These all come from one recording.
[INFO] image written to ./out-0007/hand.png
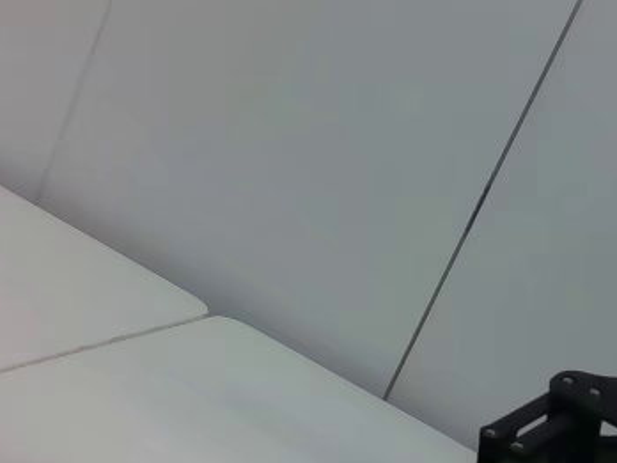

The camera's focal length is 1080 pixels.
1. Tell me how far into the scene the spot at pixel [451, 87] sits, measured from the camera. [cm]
84.4 cm
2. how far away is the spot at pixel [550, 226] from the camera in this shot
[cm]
82.4 cm
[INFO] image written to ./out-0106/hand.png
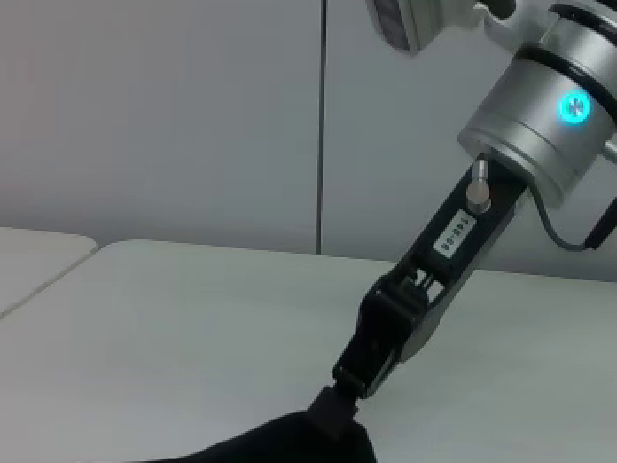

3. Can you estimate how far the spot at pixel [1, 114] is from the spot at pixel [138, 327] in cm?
25.6 cm
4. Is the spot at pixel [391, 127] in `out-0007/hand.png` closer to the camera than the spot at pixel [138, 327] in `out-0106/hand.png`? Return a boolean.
False
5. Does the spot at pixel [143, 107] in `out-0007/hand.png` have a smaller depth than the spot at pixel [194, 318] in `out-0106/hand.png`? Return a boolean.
False
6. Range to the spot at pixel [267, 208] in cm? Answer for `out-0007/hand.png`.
90.5 cm
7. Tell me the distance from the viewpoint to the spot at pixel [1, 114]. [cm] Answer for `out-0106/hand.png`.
81.9 cm
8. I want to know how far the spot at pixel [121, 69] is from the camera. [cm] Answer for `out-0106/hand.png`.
78.8 cm
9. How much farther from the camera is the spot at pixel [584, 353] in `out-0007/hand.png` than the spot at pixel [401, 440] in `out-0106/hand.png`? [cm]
30.1 cm
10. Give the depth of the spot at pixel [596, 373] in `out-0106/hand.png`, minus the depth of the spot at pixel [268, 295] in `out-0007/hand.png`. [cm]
-31.5 cm
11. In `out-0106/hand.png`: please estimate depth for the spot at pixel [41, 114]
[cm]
81.2 cm
